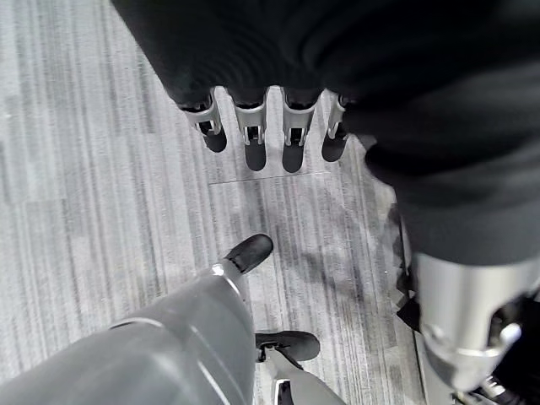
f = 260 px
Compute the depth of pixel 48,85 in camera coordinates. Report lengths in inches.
About 21.6 inches.
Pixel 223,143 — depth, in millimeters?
The depth is 174 millimeters.
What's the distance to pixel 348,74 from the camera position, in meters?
It's about 0.062 meters away.
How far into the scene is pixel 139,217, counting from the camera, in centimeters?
Maybe 57.6 centimeters.
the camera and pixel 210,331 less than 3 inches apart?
No
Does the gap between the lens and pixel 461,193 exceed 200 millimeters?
No
